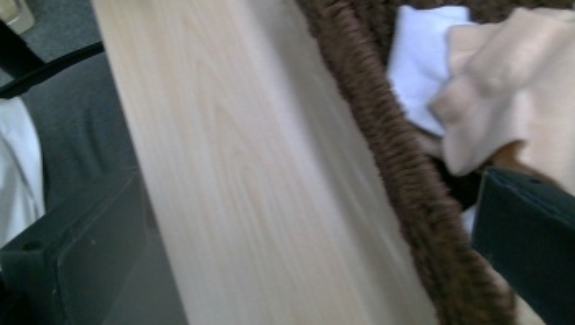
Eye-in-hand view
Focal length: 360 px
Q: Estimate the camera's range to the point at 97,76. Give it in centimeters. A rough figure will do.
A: 37
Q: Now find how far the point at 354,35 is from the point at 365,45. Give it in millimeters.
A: 6
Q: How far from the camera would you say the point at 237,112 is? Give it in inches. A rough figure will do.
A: 10
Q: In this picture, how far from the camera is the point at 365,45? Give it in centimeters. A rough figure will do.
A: 14
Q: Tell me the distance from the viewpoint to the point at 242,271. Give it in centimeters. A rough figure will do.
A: 24
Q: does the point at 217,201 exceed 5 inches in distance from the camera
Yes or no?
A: yes
